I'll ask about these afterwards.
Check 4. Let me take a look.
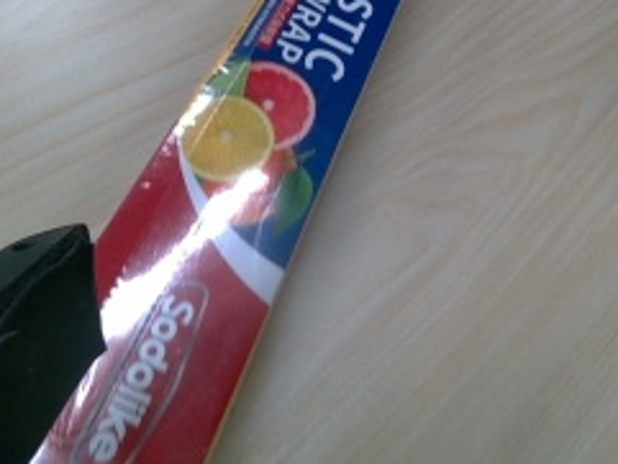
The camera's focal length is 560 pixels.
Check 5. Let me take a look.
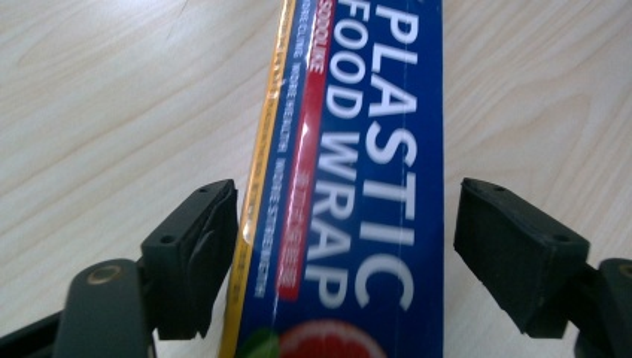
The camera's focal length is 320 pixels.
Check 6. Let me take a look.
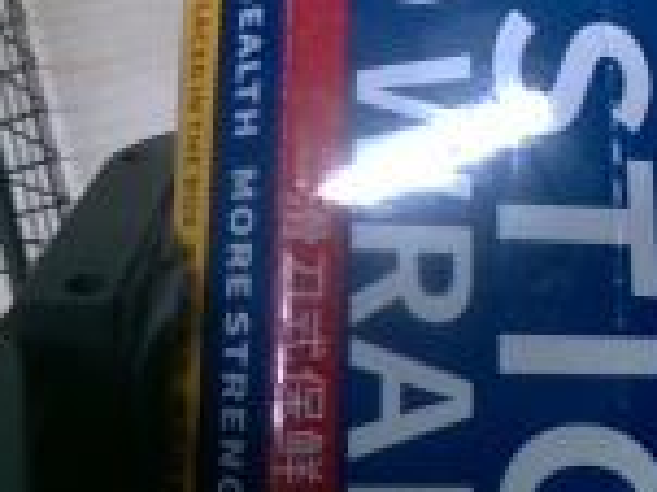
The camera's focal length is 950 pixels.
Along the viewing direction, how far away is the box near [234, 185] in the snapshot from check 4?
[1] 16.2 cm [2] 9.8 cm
[1] 16.2 cm
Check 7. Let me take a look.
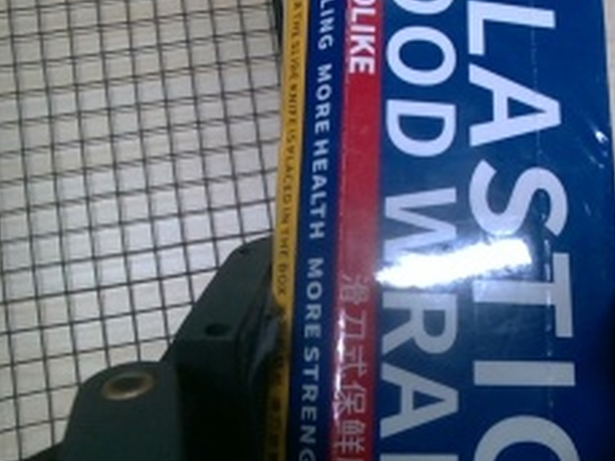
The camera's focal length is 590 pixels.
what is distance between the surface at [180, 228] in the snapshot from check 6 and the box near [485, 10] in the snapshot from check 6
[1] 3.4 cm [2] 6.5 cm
[1] 3.4 cm
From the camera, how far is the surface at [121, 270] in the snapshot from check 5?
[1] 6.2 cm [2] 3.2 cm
[1] 6.2 cm
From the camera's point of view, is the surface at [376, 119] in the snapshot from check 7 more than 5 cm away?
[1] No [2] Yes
[2] Yes
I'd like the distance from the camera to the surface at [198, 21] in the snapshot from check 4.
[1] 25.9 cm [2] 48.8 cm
[1] 25.9 cm
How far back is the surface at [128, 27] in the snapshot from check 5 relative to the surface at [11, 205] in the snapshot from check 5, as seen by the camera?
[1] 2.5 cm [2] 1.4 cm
[1] 2.5 cm
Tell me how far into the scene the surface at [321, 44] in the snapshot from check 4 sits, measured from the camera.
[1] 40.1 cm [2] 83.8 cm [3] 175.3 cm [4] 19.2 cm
[4] 19.2 cm
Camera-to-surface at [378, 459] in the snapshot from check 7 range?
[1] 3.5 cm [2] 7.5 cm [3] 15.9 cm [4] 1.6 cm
[2] 7.5 cm
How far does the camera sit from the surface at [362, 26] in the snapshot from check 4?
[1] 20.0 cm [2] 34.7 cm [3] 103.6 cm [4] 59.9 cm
[1] 20.0 cm
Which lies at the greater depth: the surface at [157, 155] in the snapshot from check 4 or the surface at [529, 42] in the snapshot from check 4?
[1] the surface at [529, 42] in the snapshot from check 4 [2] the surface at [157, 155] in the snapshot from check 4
[1] the surface at [529, 42] in the snapshot from check 4
